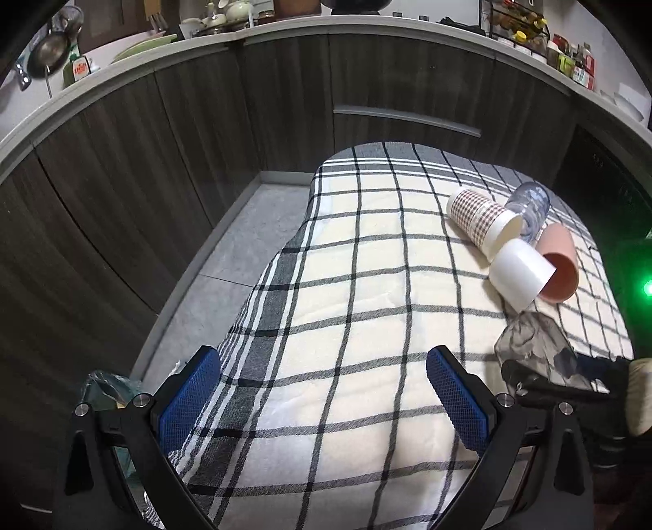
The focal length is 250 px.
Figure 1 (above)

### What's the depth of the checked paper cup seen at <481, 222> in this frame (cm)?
roughly 24.6 cm

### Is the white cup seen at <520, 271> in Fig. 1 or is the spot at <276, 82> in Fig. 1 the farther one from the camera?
the spot at <276, 82> in Fig. 1

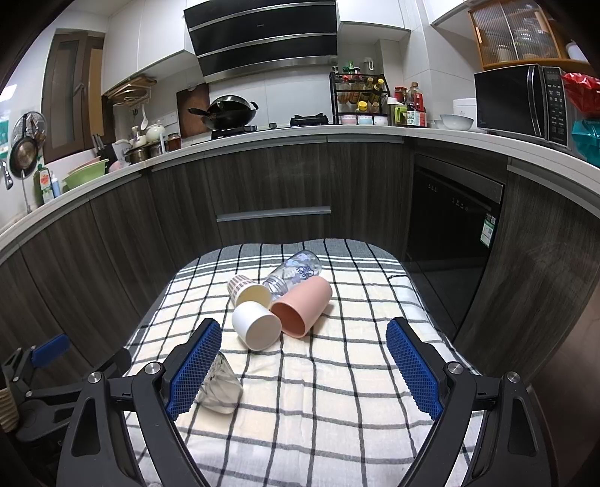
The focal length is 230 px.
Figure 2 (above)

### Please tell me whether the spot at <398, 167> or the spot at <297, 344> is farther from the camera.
the spot at <398, 167>

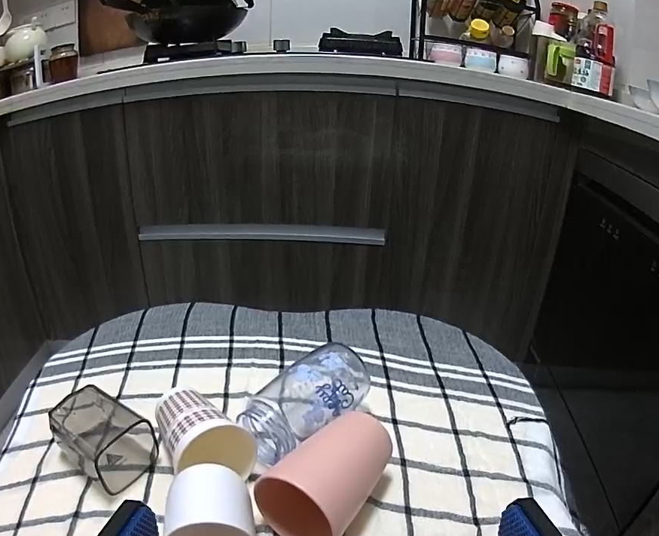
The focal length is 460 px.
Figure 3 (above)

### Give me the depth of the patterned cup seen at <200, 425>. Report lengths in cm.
roughly 33.3 cm

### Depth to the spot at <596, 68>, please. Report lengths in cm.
roughly 85.2 cm

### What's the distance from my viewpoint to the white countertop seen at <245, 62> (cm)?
roughly 87.1 cm

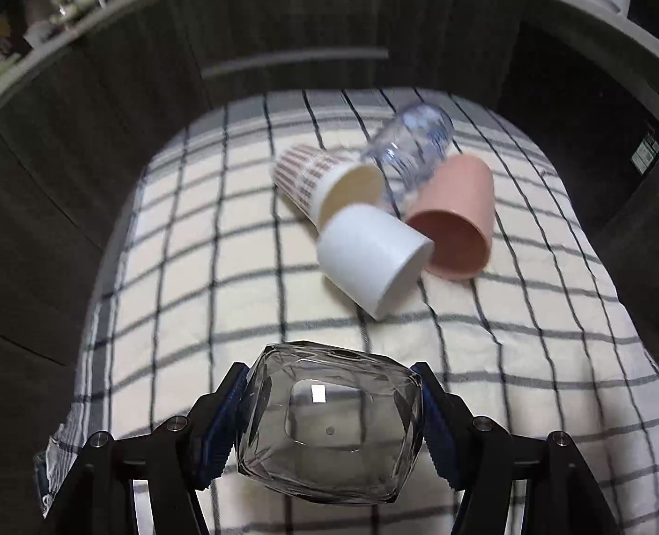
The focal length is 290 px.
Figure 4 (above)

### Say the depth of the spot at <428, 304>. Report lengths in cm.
roughly 21.9 cm

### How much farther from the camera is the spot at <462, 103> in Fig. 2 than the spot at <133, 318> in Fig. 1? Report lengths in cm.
9.0 cm

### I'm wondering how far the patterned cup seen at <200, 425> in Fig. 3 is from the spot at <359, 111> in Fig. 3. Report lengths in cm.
roughly 76.2 cm

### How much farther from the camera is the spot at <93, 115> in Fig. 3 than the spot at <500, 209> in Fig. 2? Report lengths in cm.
54.3 cm

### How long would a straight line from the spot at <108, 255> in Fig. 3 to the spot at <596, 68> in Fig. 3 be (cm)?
roughly 124.0 cm

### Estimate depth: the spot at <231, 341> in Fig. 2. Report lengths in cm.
roughly 37.2 cm

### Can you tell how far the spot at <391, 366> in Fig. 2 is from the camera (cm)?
roughly 30.2 cm

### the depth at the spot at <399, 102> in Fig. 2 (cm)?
roughly 102.3 cm

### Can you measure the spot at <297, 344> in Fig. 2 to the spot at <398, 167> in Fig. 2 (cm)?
roughly 92.6 cm

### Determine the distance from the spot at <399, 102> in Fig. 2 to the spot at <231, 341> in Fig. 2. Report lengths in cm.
roughly 139.5 cm

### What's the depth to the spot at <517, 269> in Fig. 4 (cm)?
roughly 23.4 cm

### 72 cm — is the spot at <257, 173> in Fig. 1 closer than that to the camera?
no

